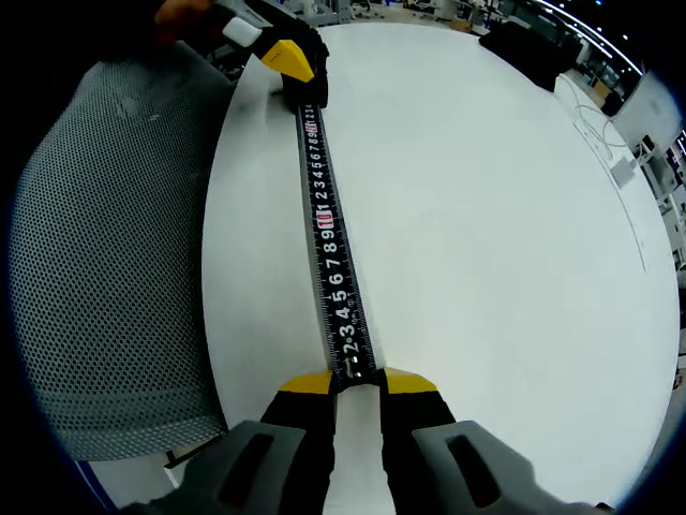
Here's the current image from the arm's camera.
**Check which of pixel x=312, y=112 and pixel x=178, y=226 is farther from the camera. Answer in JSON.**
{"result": "pixel x=312, y=112"}

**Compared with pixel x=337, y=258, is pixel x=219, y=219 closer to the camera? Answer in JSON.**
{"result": false}

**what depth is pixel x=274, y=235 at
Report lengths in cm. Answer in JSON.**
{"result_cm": 15.4}

